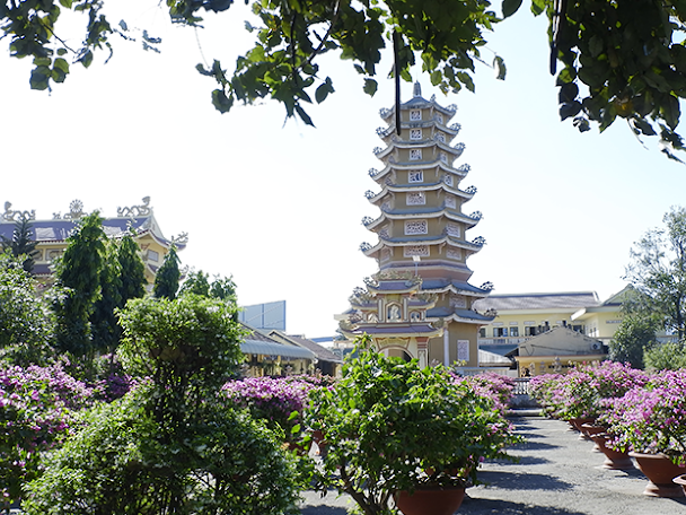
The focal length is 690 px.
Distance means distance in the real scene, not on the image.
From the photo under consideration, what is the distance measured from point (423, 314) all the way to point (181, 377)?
25965 millimetres

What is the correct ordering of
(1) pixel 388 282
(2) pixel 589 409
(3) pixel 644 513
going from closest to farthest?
(3) pixel 644 513
(2) pixel 589 409
(1) pixel 388 282

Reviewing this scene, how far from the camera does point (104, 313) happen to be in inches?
727

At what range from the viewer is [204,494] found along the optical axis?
3223 mm

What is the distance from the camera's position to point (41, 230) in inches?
1528

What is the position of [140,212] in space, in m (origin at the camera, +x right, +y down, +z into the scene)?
(-10.61, -2.36, 38.23)

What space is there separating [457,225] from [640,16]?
31089 millimetres

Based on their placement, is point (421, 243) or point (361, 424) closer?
point (361, 424)

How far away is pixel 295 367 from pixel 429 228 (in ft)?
43.9

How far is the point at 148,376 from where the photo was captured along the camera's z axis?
3633mm

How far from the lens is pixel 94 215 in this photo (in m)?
17.0

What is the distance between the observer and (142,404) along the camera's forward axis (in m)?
3.48

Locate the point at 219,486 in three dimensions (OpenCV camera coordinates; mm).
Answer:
(-568, 1069, 3327)

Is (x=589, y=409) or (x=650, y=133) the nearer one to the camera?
(x=650, y=133)

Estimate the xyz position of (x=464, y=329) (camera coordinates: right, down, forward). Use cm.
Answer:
(550, 324, 3088)

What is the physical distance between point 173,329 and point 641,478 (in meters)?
9.57

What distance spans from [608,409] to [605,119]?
11852 millimetres

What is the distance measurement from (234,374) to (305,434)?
1.31 meters

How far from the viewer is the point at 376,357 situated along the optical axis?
16.9 ft

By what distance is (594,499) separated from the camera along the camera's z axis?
9.01 meters

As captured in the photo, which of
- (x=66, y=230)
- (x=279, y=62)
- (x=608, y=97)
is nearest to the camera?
(x=608, y=97)

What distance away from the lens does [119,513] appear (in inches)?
128

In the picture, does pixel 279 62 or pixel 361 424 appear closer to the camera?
pixel 279 62
